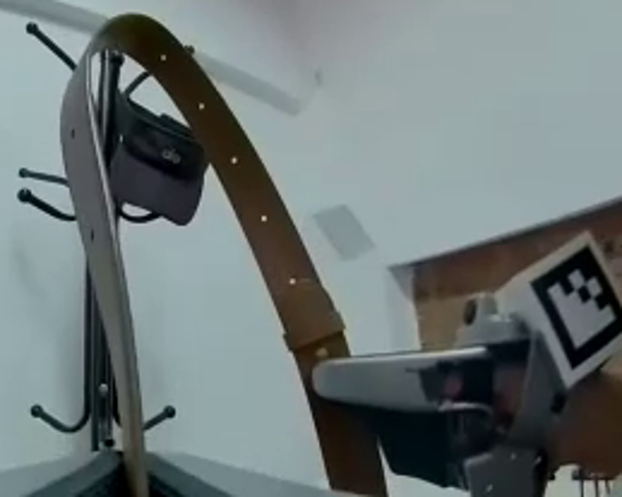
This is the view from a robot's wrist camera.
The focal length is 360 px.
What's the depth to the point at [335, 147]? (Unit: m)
Roughly 1.74 m from the viewpoint.
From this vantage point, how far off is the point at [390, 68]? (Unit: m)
Looks like 1.66 m.
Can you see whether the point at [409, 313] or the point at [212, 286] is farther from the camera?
The farther one is the point at [409, 313].
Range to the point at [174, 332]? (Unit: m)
0.86 m or so.
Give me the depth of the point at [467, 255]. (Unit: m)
The point at [467, 255] sits about 1.54 m away.
